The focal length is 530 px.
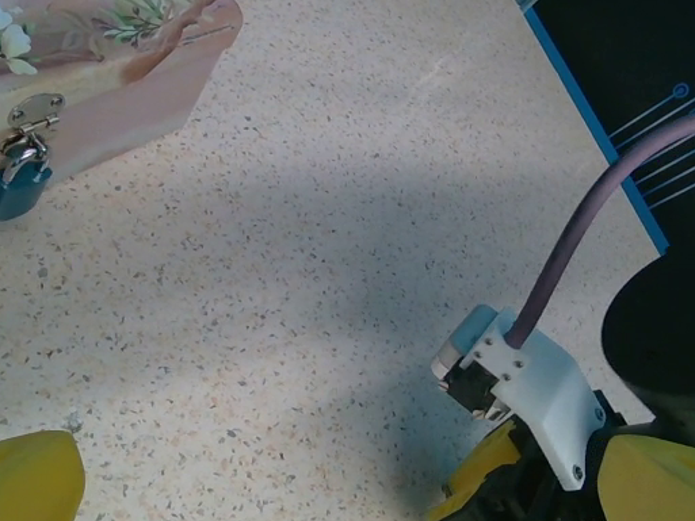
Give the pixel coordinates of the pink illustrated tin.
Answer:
(61, 65)

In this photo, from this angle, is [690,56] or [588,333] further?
[690,56]

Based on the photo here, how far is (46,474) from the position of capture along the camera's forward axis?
0.082m

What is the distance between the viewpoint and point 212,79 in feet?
1.164

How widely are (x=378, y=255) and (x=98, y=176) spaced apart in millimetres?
185

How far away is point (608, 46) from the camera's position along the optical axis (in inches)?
28.36

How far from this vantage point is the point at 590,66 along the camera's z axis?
74.2cm

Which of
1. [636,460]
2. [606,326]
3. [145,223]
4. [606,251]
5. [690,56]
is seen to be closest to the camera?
[636,460]

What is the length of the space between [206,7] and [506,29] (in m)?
0.529

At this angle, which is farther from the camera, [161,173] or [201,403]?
[161,173]

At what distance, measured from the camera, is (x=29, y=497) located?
3.05 inches

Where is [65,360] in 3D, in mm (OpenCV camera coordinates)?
(-126, 45, 231)

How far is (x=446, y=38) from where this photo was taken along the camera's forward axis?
57.2 centimetres

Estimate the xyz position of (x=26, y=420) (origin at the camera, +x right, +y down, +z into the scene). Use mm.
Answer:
(-134, 67, 213)

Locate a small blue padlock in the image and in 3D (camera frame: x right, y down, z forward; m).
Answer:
[10,195], at (-0.145, -0.028, 0.220)

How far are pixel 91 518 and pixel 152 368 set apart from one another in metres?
0.068

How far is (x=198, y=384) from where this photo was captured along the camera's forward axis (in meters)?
0.260

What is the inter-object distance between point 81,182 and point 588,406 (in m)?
0.272

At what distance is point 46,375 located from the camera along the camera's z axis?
22.4 cm
